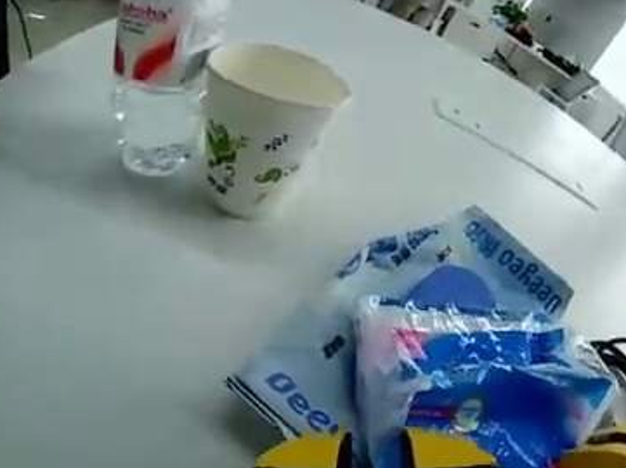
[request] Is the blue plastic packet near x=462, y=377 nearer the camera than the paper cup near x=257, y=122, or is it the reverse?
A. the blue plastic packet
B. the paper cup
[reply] A
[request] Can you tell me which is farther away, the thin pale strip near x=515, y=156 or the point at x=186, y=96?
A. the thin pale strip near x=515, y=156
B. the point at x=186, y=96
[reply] A
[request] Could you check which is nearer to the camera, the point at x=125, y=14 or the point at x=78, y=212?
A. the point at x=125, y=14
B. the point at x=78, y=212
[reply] A
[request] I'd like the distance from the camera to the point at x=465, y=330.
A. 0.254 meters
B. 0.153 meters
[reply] B
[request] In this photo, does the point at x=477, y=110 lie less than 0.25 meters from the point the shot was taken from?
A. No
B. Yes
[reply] A
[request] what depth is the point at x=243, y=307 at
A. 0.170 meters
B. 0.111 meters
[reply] A
